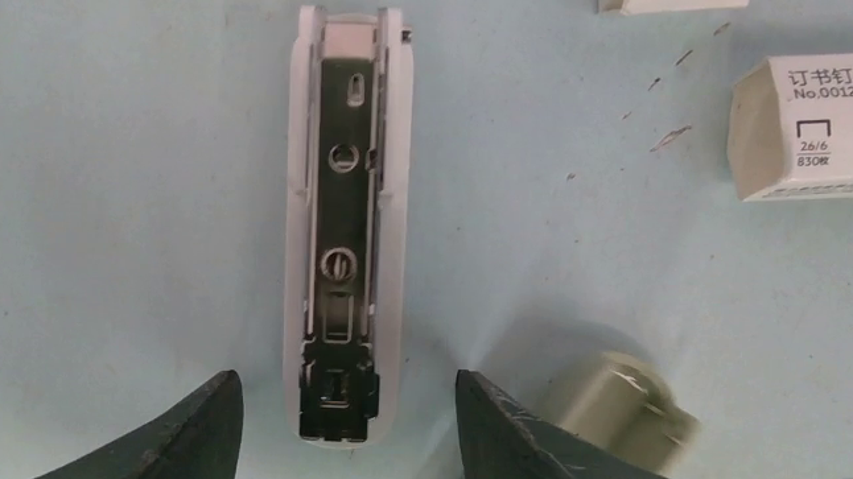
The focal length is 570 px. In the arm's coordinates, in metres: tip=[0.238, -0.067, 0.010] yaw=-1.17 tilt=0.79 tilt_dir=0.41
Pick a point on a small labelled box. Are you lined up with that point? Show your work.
Small labelled box: pixel (819, 119)
Where the gripper would land if lowered vertically: (348, 386)
Gap right in the image ≈ 0.104 m
Gap up in the image ≈ 0.063 m
Image right, in the arm's axes = (cos(yaw), sin(yaw)) = (cos(-1.17), sin(-1.17)) = (0.390, -0.921)
Image up, in the arm's axes = (-sin(yaw), cos(yaw)) = (0.921, 0.390)
Move = gap right × image right + gap up × image up = 0.104 × (0.390, -0.921) + 0.063 × (0.921, 0.390) = (0.099, -0.071) m
Target = tip + move = (0.238, -0.067) + (0.099, -0.071) = (0.337, -0.138) m
Length of the move = √(0.099² + (-0.071)²) = 0.122 m
Lined up (within 0.02 m)? 0.122 ≥ 0.02, so no
